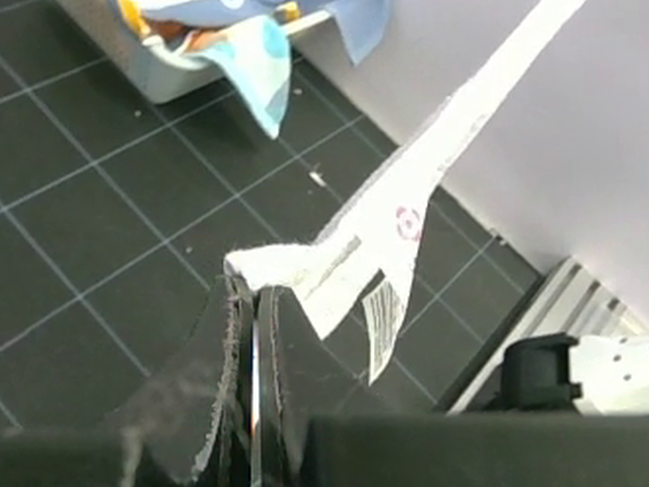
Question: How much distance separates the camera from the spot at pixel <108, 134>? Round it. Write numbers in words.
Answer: seventy-seven centimetres

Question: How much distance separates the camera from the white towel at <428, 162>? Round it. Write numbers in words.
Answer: nineteen centimetres

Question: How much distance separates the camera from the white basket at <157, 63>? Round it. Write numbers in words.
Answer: seventy-five centimetres

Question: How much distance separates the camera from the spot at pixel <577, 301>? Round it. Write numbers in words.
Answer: ninety-four centimetres

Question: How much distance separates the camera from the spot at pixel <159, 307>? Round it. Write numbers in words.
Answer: sixty-nine centimetres

